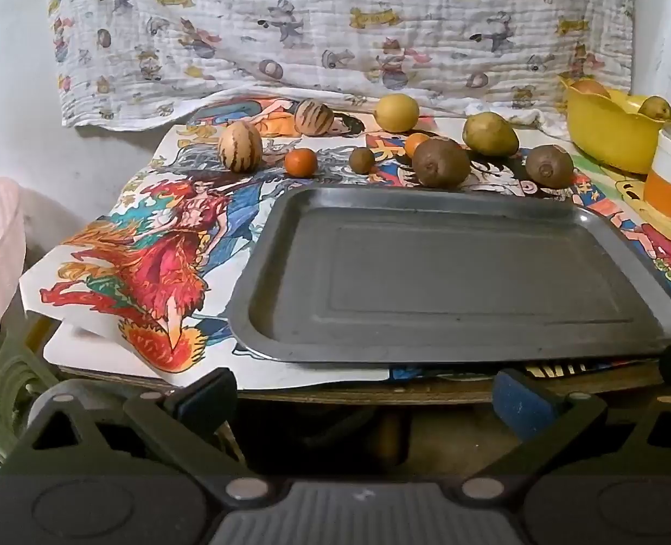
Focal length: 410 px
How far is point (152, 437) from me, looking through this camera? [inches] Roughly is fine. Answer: Its depth is about 3 in.
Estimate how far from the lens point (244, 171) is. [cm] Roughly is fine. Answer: About 42 cm from the camera.
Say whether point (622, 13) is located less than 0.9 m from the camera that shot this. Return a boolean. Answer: true
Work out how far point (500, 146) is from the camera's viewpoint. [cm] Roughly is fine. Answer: Looks like 44 cm.
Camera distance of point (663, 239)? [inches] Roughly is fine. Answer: Roughly 12 in from the viewpoint.
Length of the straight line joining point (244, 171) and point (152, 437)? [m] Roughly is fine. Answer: It comes to 0.38 m.
